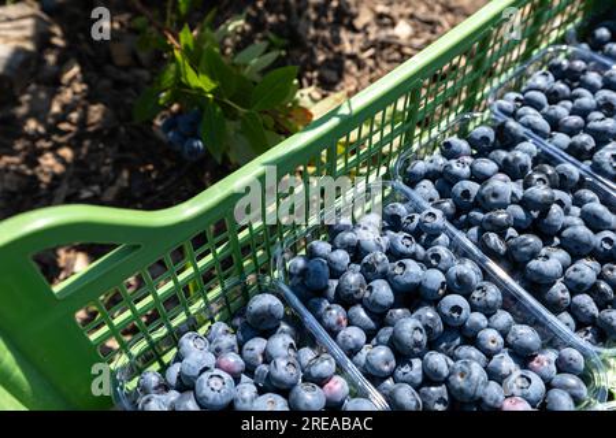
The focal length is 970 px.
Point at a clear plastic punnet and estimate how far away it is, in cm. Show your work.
Pixel: (488, 268)
Opposite edges: (312, 225), (602, 364)
Span in pixels = √((602 - 312)² + (364 - 225)²) = 322 px
Physical span ≈ 14.9 cm
Distance = focal length × physical span / span in pixels = 970 × 14.9 / 322 = 44.9 cm
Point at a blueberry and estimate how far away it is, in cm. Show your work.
Pixel: (524, 386)
Opposite edges: (505, 379), (544, 394)
Span in pixels = √((544 - 505)² + (394 - 379)²) = 42 px
Physical span ≈ 1.8 cm
Distance = focal length × physical span / span in pixels = 970 × 1.8 / 42 = 41.6 cm
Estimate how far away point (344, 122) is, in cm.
44.8
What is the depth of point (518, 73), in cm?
54.3
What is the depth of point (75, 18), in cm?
67.0
